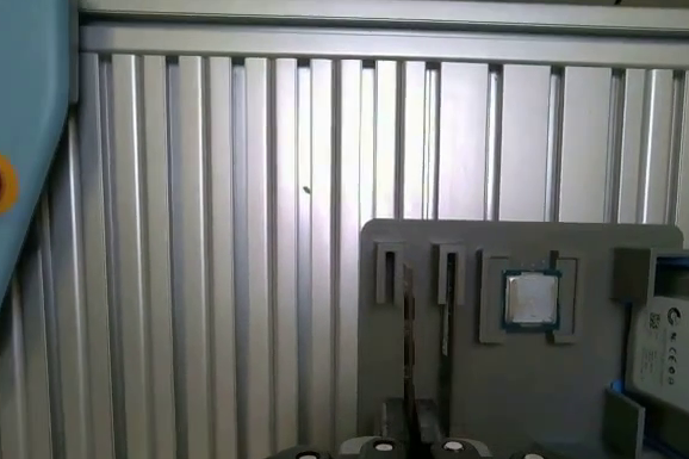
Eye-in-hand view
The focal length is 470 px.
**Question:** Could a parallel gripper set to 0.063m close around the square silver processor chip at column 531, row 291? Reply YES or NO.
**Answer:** YES

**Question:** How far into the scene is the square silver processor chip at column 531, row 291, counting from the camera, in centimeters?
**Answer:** Close to 28.3cm.

